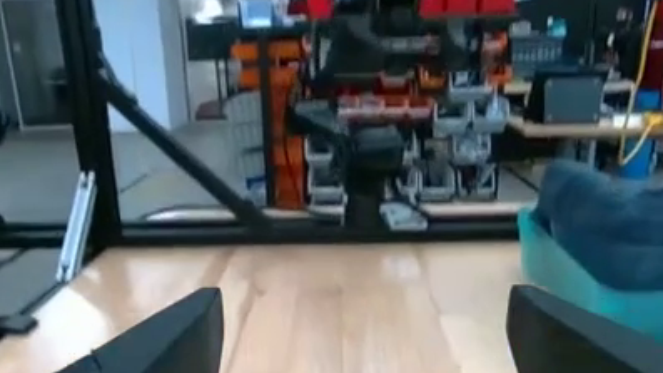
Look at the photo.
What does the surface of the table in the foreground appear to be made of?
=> Light-coloured wood or wood laminate.
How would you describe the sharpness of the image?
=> Blurry and soft.
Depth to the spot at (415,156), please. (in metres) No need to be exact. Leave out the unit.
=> 2.4
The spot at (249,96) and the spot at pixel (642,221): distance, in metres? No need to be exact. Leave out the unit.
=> 2.5
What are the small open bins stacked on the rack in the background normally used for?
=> They are normally used for storing and sorting small parts or tools.
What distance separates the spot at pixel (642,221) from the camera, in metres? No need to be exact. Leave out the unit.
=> 0.5
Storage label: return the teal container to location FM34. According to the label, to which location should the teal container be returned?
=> The teal container should be returned to location FM34.
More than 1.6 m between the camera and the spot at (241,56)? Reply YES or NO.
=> YES
